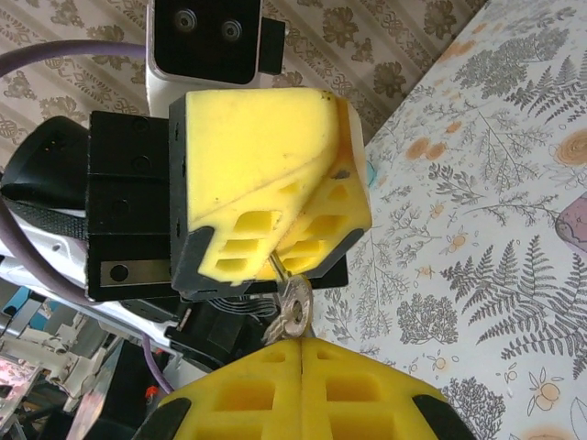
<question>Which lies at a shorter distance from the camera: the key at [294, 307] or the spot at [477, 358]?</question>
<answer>key at [294, 307]</answer>
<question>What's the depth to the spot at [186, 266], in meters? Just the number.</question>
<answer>0.093</answer>
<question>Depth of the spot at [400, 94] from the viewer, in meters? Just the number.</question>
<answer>0.702</answer>
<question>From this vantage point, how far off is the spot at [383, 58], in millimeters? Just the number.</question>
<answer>673</answer>
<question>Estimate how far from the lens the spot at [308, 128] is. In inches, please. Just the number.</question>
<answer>2.8</answer>
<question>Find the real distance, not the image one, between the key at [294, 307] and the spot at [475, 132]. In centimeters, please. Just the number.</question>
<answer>41.8</answer>
